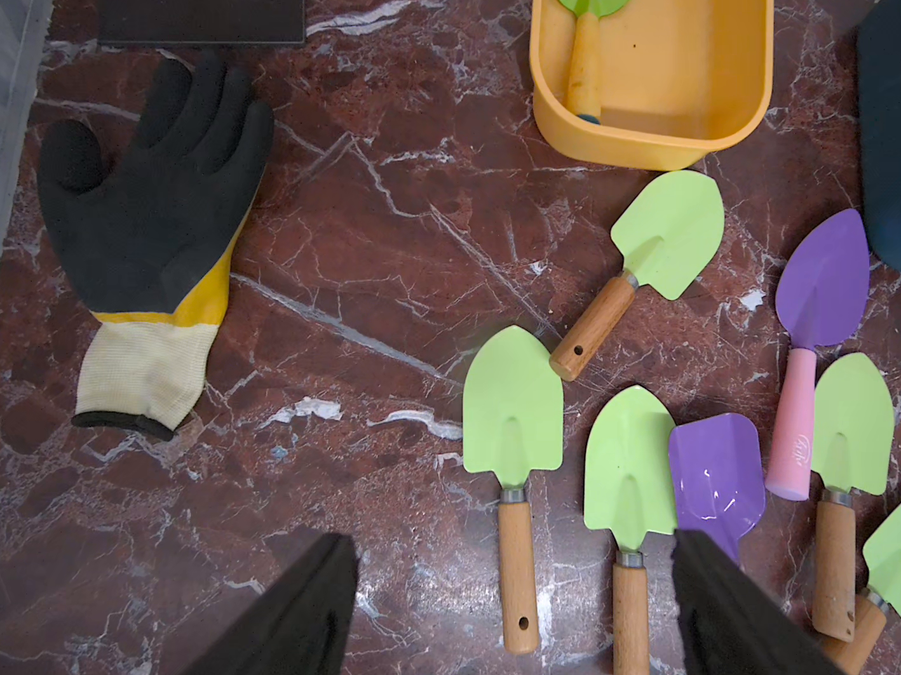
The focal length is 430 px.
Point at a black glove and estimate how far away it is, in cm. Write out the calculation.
Location: (147, 216)
Edges: (80, 425), (179, 63)
Span in pixels = √((179 − 80)² + (425 − 63)²) = 375 px
True span ≈ 23.4 cm
Distance from the camera = focal length × true span ÷ span in pixels = 430 × 23.4 ÷ 375 = 26.8 cm
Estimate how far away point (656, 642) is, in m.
0.305
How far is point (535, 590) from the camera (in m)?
0.276
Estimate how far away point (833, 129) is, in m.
0.362
